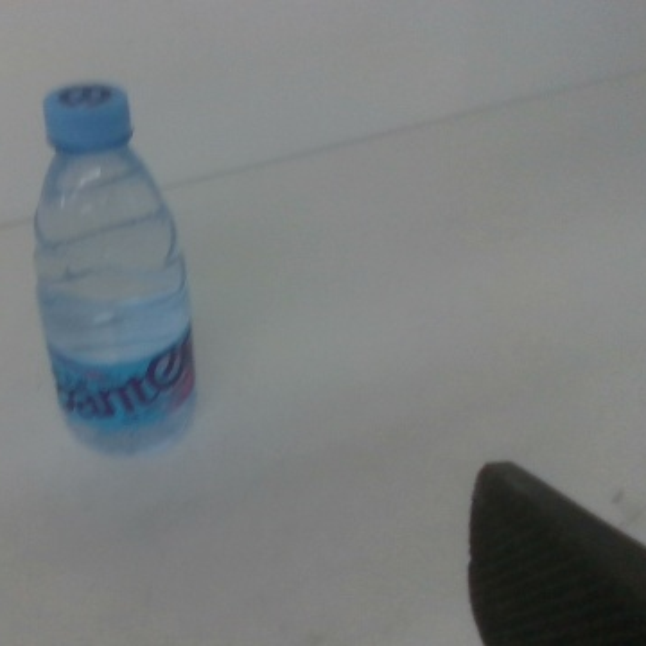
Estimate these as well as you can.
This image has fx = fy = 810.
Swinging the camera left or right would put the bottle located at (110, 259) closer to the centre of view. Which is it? left
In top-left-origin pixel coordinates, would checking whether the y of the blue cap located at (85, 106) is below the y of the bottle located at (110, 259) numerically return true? yes
